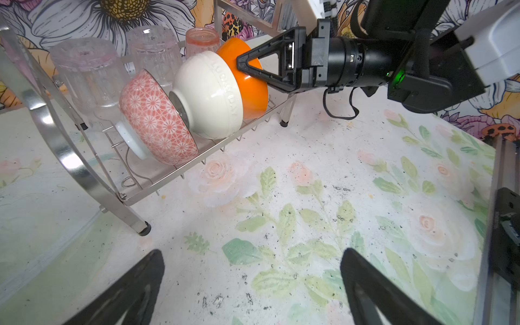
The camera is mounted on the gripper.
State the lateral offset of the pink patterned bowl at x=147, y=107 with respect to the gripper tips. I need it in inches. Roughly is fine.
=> 4 in to the left
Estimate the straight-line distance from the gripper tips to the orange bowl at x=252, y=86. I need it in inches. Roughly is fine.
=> 8 in
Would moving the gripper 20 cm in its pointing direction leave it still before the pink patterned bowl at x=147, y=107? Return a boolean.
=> False
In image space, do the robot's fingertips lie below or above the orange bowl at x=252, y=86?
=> Below
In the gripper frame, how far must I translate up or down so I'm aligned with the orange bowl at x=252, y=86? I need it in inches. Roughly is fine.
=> 2 in up
